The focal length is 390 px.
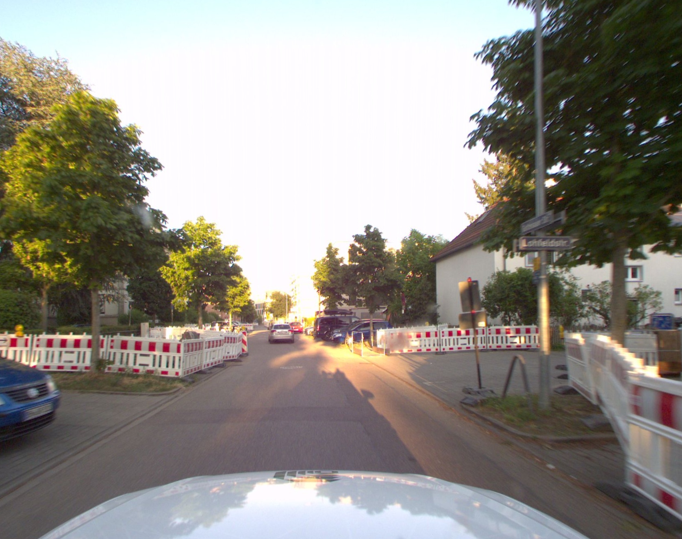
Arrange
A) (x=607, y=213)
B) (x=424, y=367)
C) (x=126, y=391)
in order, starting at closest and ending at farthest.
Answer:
(x=607, y=213) < (x=126, y=391) < (x=424, y=367)

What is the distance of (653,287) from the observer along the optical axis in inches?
926

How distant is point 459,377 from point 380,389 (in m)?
2.92

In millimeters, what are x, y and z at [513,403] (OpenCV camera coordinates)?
(2717, 2131, 6378)

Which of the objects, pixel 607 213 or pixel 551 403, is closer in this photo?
pixel 551 403

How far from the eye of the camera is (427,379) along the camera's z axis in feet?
34.1

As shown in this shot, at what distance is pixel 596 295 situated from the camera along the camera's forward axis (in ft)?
65.7

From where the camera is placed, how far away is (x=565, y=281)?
1670cm

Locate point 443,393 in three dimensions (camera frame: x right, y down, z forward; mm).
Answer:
(2137, 2624, 8372)

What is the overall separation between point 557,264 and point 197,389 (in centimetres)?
807

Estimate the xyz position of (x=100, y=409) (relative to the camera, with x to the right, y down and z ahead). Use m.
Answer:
(-4.36, 2.48, 6.46)

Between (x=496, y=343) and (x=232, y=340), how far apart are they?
12432mm

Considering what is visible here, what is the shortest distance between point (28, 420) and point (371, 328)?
20.3 meters

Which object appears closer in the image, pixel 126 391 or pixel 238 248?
pixel 126 391

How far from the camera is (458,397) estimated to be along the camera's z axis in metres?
7.93

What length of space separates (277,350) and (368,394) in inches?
542

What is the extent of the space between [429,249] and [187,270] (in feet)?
71.4

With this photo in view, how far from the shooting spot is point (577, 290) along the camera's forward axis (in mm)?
20228

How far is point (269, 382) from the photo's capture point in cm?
989

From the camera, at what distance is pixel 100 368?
8987 mm

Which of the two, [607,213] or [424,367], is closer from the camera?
[607,213]

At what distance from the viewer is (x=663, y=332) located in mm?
11525

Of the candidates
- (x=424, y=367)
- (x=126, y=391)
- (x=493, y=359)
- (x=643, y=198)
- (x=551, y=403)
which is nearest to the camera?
(x=551, y=403)
